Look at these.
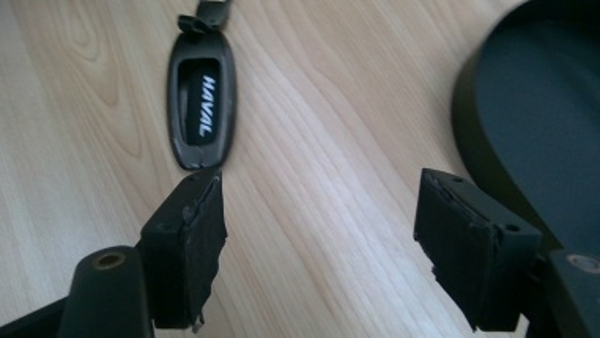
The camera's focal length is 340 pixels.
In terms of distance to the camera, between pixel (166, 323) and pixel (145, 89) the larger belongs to pixel (145, 89).
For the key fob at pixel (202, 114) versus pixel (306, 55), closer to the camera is the key fob at pixel (202, 114).
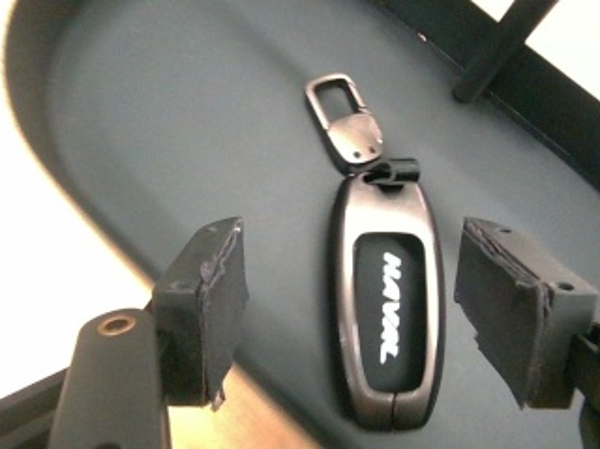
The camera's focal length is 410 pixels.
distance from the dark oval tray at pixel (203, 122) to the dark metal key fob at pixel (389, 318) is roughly 10.6 cm
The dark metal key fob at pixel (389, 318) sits 13.7 cm from the camera.
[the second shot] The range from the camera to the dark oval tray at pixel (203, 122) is 16.9 cm.
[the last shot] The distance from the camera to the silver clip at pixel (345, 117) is 17.1 cm.
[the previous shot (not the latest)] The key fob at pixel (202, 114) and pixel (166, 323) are 14.2 cm apart.
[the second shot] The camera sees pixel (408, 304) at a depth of 13.7 cm.
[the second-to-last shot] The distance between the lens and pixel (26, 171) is 19.5 cm.
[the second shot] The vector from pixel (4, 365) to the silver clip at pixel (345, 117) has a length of 15.5 cm.
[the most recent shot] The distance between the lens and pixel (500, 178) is 16.6 cm.
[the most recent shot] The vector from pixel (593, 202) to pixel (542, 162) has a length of 2.7 cm.
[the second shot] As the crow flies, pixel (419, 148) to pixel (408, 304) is 6.8 cm.
